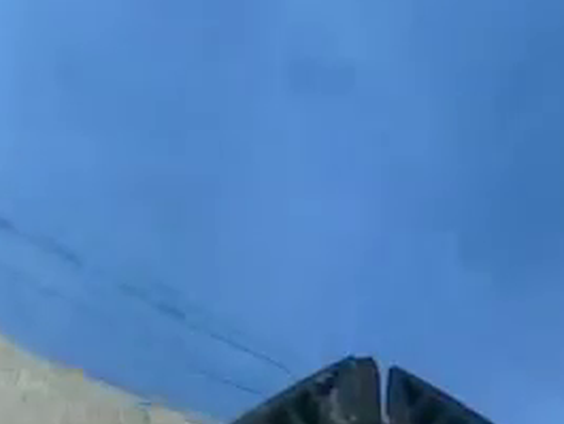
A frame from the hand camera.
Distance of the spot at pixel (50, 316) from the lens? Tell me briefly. Roughly 0.238 m.
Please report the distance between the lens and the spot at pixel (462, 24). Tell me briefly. Looks like 0.199 m.
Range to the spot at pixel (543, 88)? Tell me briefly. I'd say 0.201 m.
